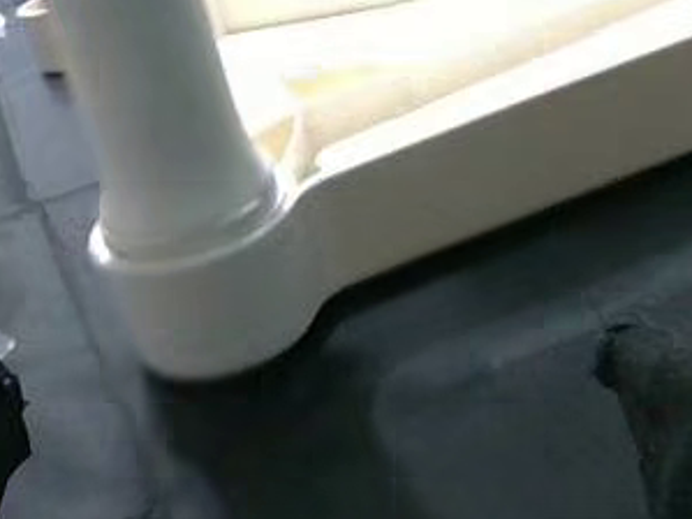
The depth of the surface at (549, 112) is 28.3 centimeters.
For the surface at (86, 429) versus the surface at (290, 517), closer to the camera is the surface at (290, 517).
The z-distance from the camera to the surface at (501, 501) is 19.6 centimeters.
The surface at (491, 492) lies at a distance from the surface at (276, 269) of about 9.0 centimeters.
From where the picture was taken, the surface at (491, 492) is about 19.9 centimeters away.
